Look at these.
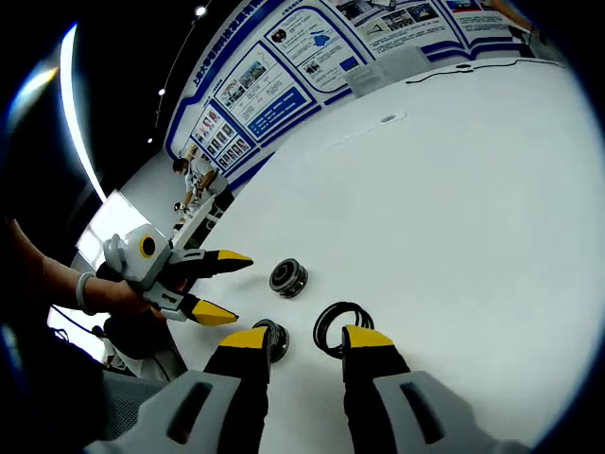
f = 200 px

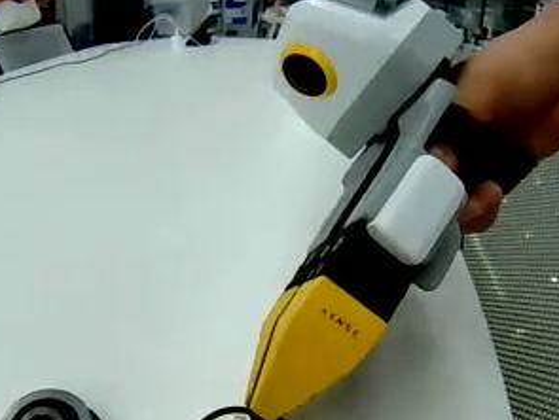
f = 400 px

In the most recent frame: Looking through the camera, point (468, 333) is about 7.8 inches away.
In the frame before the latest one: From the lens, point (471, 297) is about 3.7 inches away.
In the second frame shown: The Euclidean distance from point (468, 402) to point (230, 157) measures 11.8 inches.
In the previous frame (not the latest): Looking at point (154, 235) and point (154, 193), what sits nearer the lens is point (154, 235).
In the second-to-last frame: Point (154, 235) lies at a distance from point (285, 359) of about 8.4 inches.
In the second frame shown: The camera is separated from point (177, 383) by 6.3 inches.
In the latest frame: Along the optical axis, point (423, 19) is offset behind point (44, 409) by 1.1 inches.
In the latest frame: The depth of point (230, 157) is 15.2 inches.
